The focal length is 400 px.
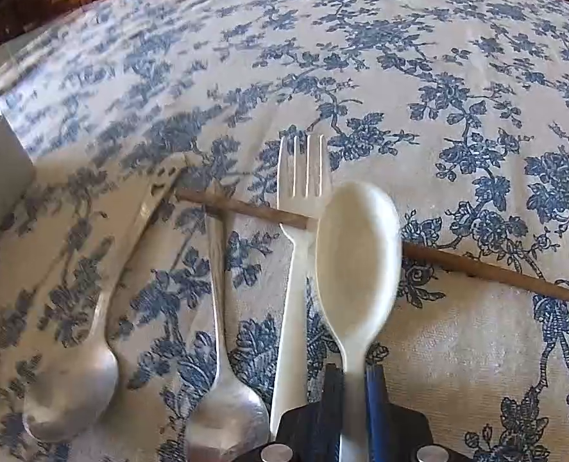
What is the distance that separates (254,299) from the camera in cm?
15.2

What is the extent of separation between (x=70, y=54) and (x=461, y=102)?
0.487 metres

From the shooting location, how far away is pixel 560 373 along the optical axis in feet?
0.358

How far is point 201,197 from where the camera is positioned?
196 mm

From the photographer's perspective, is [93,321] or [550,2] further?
[550,2]

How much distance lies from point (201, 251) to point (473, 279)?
116 mm

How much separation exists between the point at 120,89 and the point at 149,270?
21.3 centimetres

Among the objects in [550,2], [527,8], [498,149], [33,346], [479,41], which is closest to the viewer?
[33,346]

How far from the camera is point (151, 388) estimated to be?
0.440 ft

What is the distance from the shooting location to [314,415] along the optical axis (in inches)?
3.50

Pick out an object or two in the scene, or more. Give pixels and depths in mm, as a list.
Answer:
- brown chopstick [510, 275]: 135 mm
- smaller metal spoon [224, 413]: 124 mm
- large metal spoon [80, 362]: 146 mm
- fork [294, 303]: 146 mm
- white spoon [359, 266]: 142 mm
- blue-flowered tablecloth [484, 61]: 259 mm

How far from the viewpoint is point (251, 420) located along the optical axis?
0.396 ft

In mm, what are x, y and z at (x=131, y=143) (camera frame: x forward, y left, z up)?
(244, 102, 59)

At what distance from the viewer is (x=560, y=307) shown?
0.125 m

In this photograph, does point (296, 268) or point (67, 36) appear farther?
point (67, 36)

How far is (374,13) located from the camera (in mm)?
343

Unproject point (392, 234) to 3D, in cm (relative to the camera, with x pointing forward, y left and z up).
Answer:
(14.4, -4.0, -0.1)

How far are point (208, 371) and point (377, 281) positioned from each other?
0.070 metres
